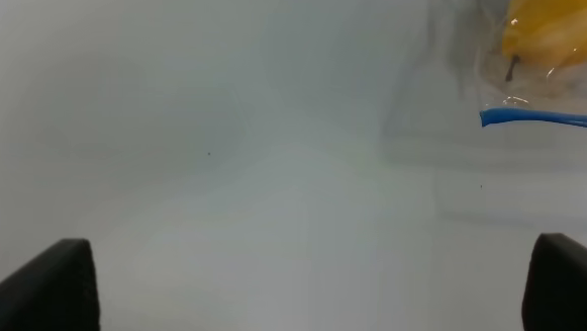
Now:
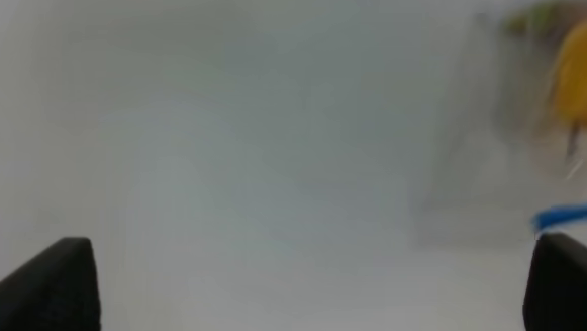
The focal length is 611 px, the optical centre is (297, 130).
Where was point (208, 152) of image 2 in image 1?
[180, 10]
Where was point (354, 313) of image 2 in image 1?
[283, 142]
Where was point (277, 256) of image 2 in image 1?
[224, 93]
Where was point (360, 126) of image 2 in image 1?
[319, 15]
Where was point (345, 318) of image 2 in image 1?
[274, 145]
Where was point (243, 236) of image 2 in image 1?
[197, 74]
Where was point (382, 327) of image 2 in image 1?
[306, 156]
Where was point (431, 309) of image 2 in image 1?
[353, 150]
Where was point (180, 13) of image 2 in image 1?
out of view
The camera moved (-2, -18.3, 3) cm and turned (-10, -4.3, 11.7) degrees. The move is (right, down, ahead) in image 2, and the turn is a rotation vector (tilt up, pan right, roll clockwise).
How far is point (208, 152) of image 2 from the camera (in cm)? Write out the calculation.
In image 1: (180, 10)
Lens distortion: small
With the camera's turn undone = (180, 10) rotated by (10, 4.3, -11.7) degrees = (189, -80)
Shift in y = -80 - 152 = -232 px
Pixels from centre = -80 - 130 = -210 px
Depth = (focal length · move down - pixels from centre · move ahead) / shift = (611 · (-18.3) - (-210) · 3) / (-232) = (-11181.3 - (-630)) / (-232) = -10551.3 / (-232) = 45.5 cm
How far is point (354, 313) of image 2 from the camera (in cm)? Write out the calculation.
In image 1: (283, 142)
Lens distortion: small
With the camera's turn undone = (283, 142) rotated by (10, 4.3, -11.7) degrees = (321, 33)
Shift in y = 33 - 313 = -280 px
Pixels from centre = 33 - 130 = -97 px
Depth = (focal length · move down - pixels from centre · move ahead) / shift = (611 · (-18.3) - (-97) · 3) / (-280) = (-11181.3 - (-291)) / (-280) = -10890.3 / (-280) = 38.9 cm
